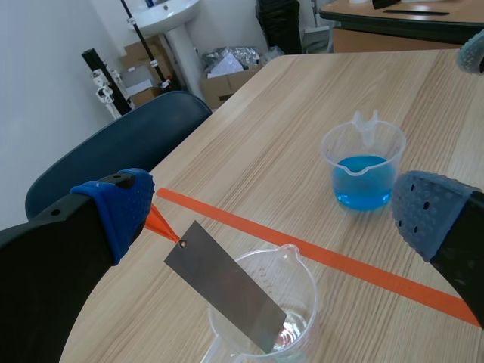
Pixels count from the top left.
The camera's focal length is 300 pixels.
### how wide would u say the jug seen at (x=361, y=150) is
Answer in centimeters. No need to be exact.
Around 9 centimeters

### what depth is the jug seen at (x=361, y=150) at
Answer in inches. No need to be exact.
Around 16 inches

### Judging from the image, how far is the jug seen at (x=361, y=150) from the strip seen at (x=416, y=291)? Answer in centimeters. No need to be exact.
Around 19 centimeters

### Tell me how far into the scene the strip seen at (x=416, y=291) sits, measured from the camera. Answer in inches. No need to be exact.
Around 12 inches

